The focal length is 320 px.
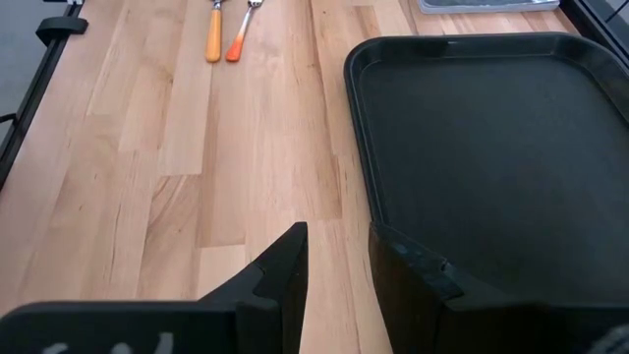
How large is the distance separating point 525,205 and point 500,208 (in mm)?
28

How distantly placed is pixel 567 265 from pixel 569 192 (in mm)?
84

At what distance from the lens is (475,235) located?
30.5 cm

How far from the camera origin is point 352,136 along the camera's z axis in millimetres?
361

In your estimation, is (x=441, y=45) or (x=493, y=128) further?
(x=441, y=45)

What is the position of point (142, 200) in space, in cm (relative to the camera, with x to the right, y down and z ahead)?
(-16.8, 2.0, 31.4)

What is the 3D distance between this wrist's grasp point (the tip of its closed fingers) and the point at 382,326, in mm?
195

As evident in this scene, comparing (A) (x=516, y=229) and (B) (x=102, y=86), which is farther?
(B) (x=102, y=86)

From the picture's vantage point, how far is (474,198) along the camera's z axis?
325 mm

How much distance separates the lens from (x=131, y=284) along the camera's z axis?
0.902 ft

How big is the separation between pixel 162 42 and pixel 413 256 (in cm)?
46.4

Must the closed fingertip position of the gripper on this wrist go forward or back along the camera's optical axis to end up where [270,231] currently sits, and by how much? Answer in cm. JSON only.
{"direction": "forward", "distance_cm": 19.4}

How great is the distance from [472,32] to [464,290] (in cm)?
50.0

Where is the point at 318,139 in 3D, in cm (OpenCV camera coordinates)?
(0.8, -4.5, 35.8)

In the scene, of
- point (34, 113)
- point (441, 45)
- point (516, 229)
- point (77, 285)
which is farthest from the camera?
point (441, 45)

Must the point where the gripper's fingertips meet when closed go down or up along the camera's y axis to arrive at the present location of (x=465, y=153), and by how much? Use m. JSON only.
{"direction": "up", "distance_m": 0.047}

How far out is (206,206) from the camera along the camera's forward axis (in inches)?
12.32

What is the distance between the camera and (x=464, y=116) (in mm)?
378

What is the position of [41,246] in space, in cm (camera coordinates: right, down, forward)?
(-24.7, 6.1, 28.8)

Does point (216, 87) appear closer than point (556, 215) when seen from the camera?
No

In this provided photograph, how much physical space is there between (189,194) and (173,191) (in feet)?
0.055

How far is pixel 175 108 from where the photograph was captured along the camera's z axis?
372mm

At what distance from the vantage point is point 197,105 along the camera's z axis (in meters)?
0.376

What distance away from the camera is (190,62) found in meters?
0.411

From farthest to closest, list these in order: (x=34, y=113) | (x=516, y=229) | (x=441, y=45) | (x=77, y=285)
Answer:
(x=441, y=45)
(x=34, y=113)
(x=516, y=229)
(x=77, y=285)

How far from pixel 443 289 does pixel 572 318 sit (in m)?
0.029

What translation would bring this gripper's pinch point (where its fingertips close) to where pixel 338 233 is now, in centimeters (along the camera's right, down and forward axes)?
(1.5, 3.3, 19.5)
